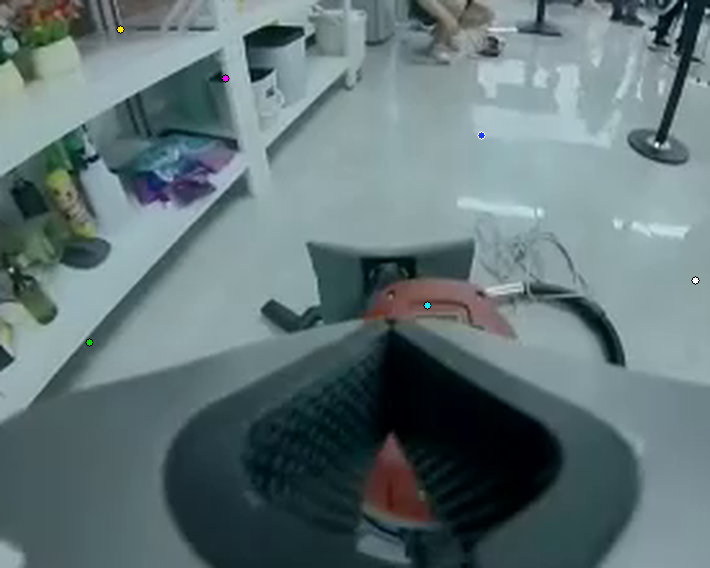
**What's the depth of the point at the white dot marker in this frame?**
about 920 mm

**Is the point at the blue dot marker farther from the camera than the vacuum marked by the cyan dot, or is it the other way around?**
the point at the blue dot marker

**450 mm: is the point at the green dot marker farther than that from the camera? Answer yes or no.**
yes

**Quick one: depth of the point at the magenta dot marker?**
about 985 mm

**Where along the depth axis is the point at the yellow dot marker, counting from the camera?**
about 996 mm

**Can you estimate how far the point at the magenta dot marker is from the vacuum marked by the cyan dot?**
about 904 mm

